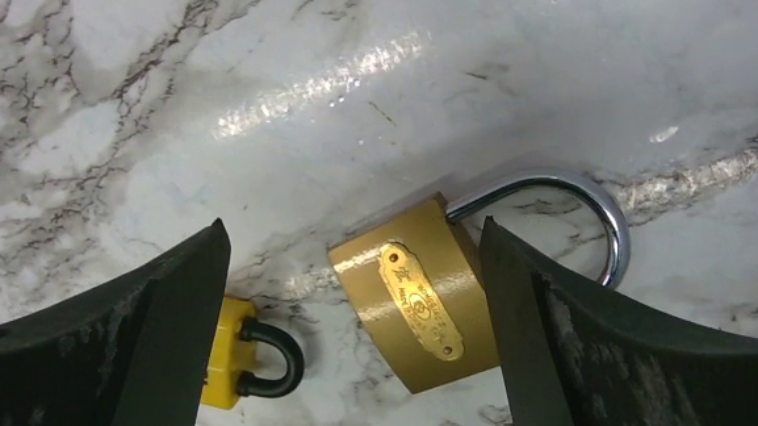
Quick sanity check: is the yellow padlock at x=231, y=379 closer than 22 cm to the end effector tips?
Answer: Yes
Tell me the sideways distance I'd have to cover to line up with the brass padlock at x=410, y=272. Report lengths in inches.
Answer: Should be 0.8 in right.
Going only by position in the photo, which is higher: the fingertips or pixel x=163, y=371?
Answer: The fingertips are higher in the photo.
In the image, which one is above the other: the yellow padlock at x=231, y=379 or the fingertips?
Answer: The fingertips appear above the yellow padlock at x=231, y=379 in the image.
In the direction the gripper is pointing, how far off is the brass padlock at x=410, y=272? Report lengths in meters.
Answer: 0.010 m forward.
